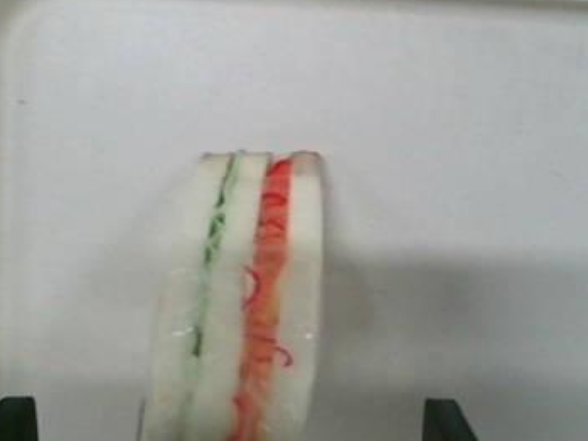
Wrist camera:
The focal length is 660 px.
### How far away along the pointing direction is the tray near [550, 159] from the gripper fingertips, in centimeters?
10.1 centimeters

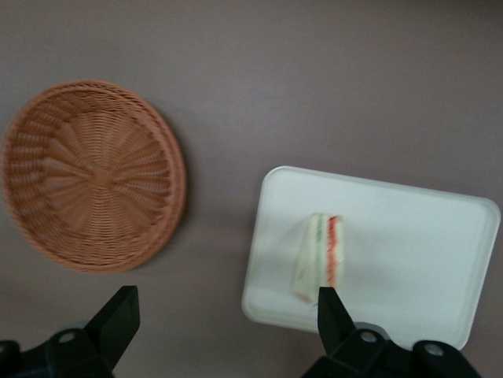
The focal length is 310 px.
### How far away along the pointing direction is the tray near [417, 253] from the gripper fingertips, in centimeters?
32.0 centimeters

